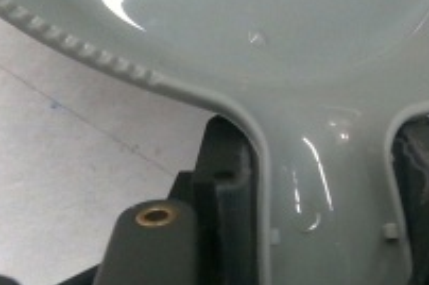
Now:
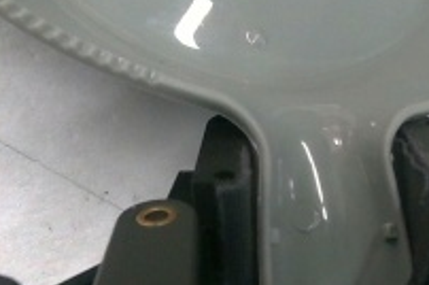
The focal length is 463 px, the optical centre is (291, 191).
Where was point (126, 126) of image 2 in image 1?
[155, 100]
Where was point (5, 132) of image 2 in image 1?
[68, 102]
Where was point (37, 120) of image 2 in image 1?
[91, 94]
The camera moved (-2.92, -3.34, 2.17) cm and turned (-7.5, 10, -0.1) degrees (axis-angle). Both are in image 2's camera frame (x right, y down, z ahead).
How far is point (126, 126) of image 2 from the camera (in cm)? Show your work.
Same point in image 1: (155, 100)
Lens distortion: small
Corrected for the turn = (155, 100) rotated by (7.5, -10, 0.1) degrees = (54, 25)
Disparity in y = 25 - 126 = -101 px
Pixels from centre = 25 - 191 = -166 px
Depth = (focal length · move down - pixels from centre · move ahead) / disparity = (463 · (-3.34) - (-166) · 2.17) / (-101) = (-1546.42 - (-360.22)) / (-101) = -1186.2 / (-101) = 11.7 cm
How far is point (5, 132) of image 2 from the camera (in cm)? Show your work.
Same point in image 1: (68, 102)
Lens distortion: small
Corrected for the turn = (68, 102) rotated by (7.5, -10, 0.1) degrees = (-53, 22)
Disparity in y = 22 - 132 = -110 px
Pixels from centre = 22 - 191 = -169 px
Depth = (focal length · move down - pixels from centre · move ahead) / disparity = (463 · (-3.34) - (-169) · 2.17) / (-110) = (-1546.42 - (-366.73)) / (-110) = -1179.69 / (-110) = 10.7 cm
